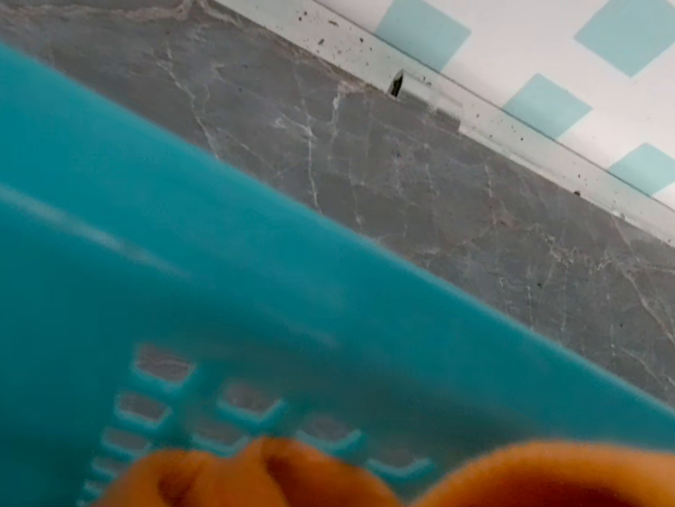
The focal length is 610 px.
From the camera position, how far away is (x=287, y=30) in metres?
0.222

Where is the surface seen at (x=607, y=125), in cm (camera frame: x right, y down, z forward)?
(11.7, -5.1, 26.1)

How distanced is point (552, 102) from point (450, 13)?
0.057 meters

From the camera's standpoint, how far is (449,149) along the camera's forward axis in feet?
0.753

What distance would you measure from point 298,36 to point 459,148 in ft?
0.216

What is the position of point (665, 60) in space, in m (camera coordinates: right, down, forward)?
(0.125, -0.068, 0.229)

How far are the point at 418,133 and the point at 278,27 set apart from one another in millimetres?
56

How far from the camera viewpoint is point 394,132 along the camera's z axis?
0.222 meters

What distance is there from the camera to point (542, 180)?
243 millimetres

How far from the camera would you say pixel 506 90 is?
0.258 meters

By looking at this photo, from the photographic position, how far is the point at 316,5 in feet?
0.770

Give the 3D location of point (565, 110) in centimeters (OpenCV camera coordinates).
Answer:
(9.7, -5.6, 25.9)

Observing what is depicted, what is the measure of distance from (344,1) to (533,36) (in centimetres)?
7.1

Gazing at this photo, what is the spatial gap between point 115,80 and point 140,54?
0.038 feet

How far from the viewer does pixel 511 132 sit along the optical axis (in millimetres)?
253

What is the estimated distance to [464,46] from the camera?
24.7 cm

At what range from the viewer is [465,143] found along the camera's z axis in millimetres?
234
